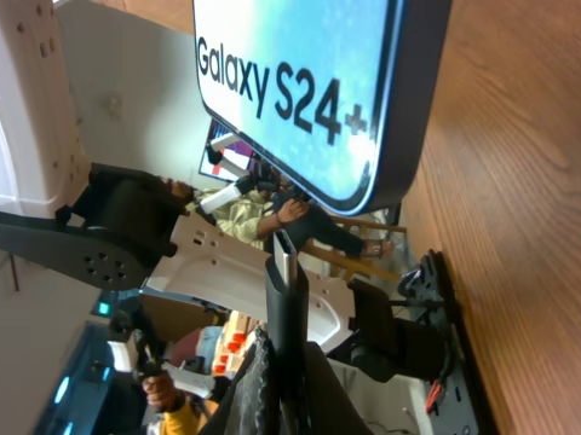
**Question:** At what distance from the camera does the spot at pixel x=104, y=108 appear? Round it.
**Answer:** 149 inches.

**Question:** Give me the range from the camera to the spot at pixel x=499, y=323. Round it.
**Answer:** About 16 inches.

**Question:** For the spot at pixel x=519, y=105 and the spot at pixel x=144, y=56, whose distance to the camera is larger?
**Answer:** Farther: the spot at pixel x=144, y=56

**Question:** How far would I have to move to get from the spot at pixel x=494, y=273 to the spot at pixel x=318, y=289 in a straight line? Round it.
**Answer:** roughly 8 inches

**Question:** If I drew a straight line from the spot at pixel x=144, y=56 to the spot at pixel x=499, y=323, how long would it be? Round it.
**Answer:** Estimated: 153 inches.

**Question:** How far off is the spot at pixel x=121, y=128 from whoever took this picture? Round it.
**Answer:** It's roughly 152 inches from the lens.

